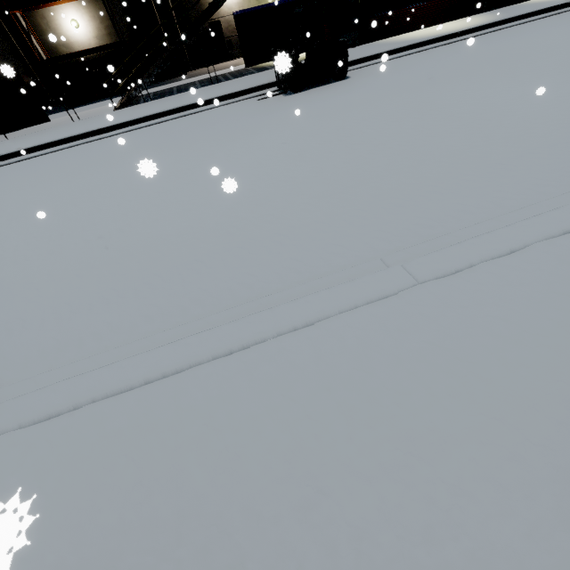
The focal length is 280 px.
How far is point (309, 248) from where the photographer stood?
3.99 metres

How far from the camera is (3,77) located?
36.3 feet

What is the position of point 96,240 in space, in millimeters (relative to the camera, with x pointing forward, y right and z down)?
(5188, -3429, -802)

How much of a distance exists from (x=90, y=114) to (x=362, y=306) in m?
17.5

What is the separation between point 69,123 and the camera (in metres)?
12.4

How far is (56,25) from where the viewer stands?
16.2 meters

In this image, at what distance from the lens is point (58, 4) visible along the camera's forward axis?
15.6 m

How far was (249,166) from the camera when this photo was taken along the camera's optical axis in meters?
6.40

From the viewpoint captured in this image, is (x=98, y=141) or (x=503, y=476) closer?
(x=503, y=476)

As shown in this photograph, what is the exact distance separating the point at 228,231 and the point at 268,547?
3949 mm

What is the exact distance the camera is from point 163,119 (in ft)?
35.2

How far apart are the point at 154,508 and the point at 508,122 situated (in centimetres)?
817

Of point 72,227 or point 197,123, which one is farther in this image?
point 197,123

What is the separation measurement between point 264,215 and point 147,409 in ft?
11.0

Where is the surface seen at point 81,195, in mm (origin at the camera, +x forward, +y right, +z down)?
(6914, -4937, -2171)

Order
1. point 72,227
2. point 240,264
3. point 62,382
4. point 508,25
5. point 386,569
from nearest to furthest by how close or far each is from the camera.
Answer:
point 386,569
point 62,382
point 240,264
point 72,227
point 508,25

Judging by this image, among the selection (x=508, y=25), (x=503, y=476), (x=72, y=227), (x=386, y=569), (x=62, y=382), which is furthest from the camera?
(x=508, y=25)

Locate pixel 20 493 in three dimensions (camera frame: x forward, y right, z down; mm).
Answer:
(2123, -1967, 1556)

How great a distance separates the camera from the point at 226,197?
5.52 m

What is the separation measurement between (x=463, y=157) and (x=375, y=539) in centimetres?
573

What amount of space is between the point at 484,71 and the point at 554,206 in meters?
7.54

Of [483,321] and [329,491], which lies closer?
[329,491]

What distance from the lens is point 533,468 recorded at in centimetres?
173
